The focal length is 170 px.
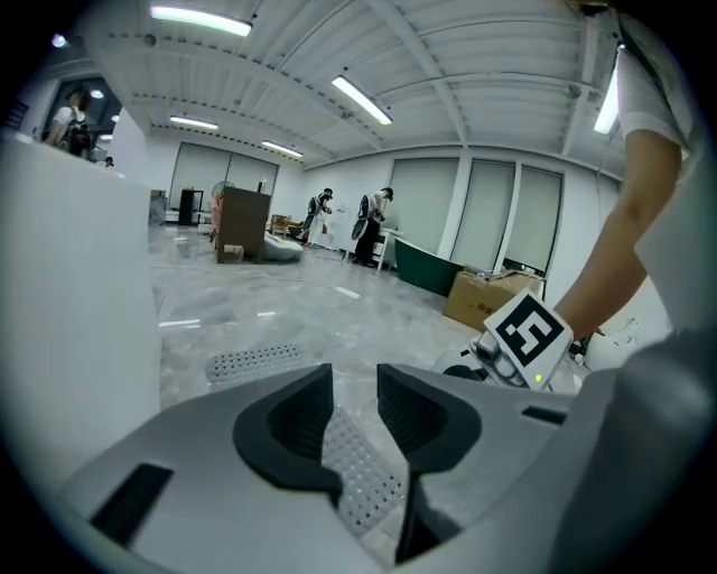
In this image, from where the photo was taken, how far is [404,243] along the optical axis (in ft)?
9.065

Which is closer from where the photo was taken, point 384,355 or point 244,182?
point 384,355

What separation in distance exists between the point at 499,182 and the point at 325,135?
4.374 m

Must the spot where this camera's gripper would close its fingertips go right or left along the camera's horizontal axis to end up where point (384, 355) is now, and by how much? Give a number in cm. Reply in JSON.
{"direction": "right", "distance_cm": 13.7}

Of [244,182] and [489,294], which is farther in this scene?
[244,182]

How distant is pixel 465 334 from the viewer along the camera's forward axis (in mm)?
1286

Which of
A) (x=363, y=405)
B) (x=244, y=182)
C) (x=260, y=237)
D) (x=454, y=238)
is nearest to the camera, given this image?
(x=363, y=405)

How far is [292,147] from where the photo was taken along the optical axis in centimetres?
420.4

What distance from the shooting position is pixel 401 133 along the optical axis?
3013 millimetres

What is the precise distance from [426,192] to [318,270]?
293.7 cm

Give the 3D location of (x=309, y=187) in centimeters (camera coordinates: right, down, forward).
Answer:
(-177.7, -367.8, 578.4)

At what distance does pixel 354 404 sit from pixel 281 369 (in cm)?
30.4

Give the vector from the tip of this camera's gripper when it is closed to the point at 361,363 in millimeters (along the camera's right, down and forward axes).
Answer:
(13, 312, 623)

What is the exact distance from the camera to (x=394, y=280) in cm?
281.9

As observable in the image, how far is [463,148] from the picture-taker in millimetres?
2541

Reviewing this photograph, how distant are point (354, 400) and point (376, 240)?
10.645 feet

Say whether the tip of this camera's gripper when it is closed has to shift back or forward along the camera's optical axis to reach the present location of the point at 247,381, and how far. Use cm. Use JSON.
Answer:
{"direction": "forward", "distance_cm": 37.0}

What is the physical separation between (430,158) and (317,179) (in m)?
3.999

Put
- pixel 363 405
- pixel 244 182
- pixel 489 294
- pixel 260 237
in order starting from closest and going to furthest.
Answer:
1. pixel 363 405
2. pixel 489 294
3. pixel 260 237
4. pixel 244 182

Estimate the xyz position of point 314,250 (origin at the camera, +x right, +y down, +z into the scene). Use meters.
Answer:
(-1.015, -0.815, 3.932)

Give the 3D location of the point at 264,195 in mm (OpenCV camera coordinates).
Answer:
(-976, -948, 1551)

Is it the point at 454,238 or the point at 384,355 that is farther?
the point at 454,238

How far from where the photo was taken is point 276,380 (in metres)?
0.070

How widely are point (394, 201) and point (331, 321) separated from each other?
3.691 metres

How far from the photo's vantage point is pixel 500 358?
145 mm

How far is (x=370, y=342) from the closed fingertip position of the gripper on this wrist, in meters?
0.856

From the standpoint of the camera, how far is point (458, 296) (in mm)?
1558
